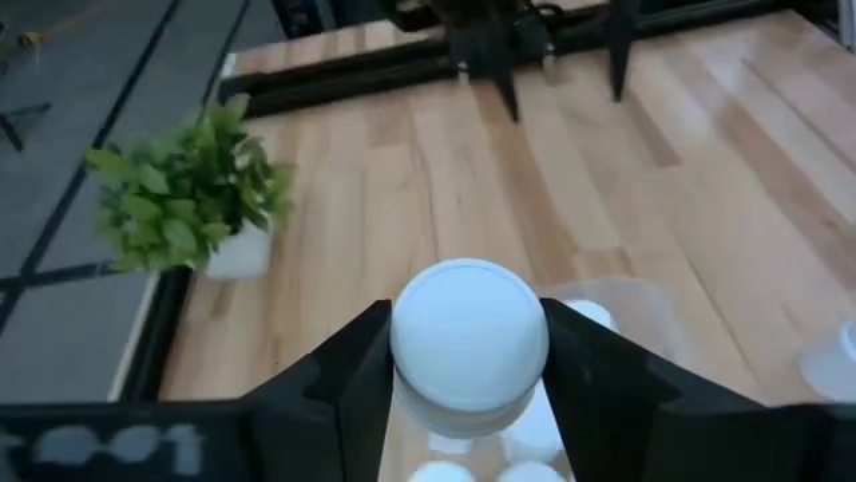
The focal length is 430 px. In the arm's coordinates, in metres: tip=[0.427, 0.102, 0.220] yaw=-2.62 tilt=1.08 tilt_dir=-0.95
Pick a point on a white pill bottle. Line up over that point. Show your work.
White pill bottle: pixel (467, 334)
Where the gripper would land: (471, 320)
Error right in the image ≈ 0.000 m
Error up in the image ≈ -0.010 m
Image right, in the arm's axes = (cos(yaw), sin(yaw)) = (cos(-2.62), sin(-2.62)) = (-0.867, -0.498)
Image up, in the arm's axes = (-sin(yaw), cos(yaw)) = (0.498, -0.867)
Move = error right * image right + error up * image up = 0.000 * (-0.867, -0.498) + (-0.010) * (0.498, -0.867) = (-0.005, 0.009) m
New position = tip + move = (0.427, 0.102) + (-0.005, 0.009) = (0.422, 0.111) m
Length of the move = sqrt((-0.005)^2 + 0.009^2) = 0.010 m
Lined up to begin with (within 0.02 m)? 0.010 < 0.02, so yes
